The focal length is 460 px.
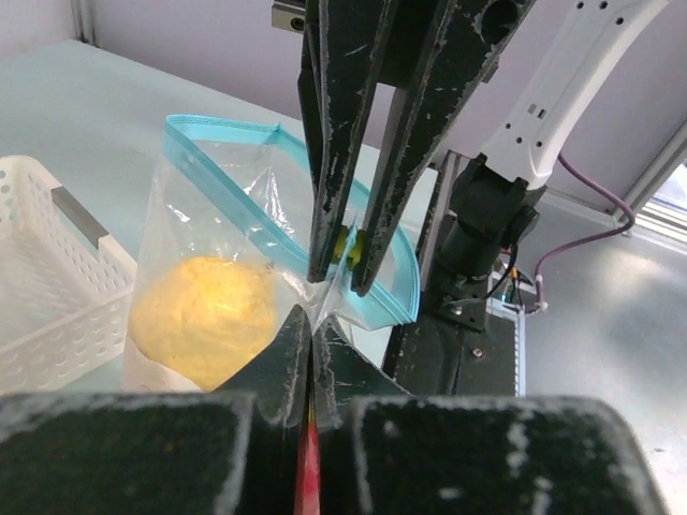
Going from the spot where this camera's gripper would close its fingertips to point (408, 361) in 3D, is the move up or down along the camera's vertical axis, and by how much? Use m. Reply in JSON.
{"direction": "down", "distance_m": 0.082}

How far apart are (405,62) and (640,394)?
52.3 cm

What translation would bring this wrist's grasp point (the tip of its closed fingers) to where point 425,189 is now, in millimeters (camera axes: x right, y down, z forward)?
(135, -124, 569)

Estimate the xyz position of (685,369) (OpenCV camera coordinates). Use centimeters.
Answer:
(39.1, 12.9, 54.8)

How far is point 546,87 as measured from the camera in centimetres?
41.7

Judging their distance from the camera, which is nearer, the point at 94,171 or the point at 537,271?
the point at 94,171

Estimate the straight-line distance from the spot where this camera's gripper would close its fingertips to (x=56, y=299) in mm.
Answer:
357

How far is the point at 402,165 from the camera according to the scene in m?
0.121

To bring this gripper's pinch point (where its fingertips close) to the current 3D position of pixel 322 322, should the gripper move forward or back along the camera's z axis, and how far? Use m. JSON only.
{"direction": "back", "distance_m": 0.022}

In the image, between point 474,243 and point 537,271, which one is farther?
point 537,271

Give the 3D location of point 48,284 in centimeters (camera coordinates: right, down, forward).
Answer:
(-27.4, 2.5, 41.1)

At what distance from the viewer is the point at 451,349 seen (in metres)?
0.478

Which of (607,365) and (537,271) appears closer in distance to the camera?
(607,365)

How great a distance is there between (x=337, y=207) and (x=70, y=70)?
0.801 metres

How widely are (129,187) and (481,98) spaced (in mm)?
555

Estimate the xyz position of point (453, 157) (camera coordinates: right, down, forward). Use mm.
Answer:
(190, -175, 815)

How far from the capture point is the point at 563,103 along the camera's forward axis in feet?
1.354

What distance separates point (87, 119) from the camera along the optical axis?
2.075 feet

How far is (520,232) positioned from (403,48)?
1.303 feet

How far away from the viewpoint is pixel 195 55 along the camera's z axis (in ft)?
2.758

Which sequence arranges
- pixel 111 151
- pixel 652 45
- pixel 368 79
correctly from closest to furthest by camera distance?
pixel 368 79 → pixel 111 151 → pixel 652 45

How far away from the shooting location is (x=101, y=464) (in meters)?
0.030

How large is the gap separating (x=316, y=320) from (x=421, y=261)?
468mm

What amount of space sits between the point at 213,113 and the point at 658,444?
0.716 meters

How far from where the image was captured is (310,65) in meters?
0.151

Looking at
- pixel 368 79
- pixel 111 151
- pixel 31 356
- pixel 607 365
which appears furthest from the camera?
pixel 111 151

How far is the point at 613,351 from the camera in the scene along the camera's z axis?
53.9 cm
